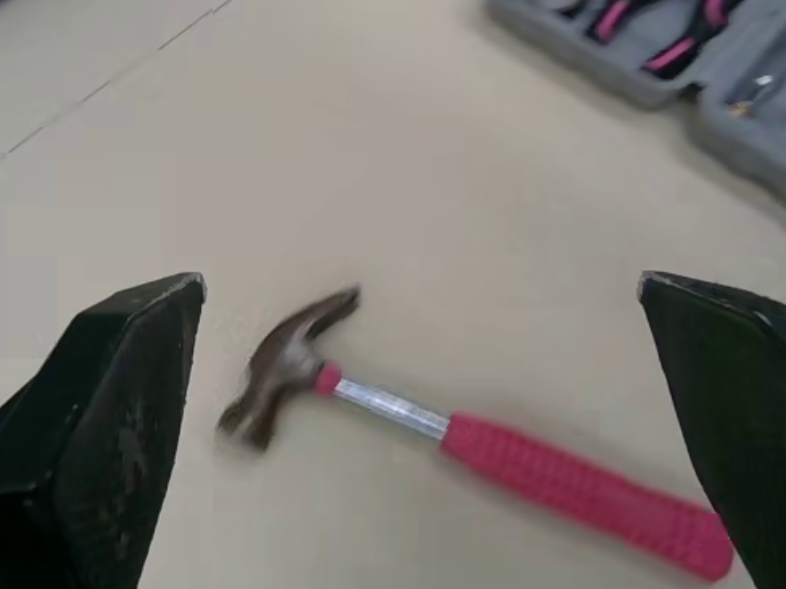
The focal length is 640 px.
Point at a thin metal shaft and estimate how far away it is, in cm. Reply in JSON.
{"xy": [401, 411], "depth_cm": 23.4}
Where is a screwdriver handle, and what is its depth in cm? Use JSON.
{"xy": [616, 515], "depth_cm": 20.8}
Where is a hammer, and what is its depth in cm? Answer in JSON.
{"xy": [577, 480], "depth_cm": 21.5}
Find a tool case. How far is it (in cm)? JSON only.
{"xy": [783, 89], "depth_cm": 30.2}
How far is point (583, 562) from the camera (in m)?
0.21
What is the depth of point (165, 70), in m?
0.33
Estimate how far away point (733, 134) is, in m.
0.28
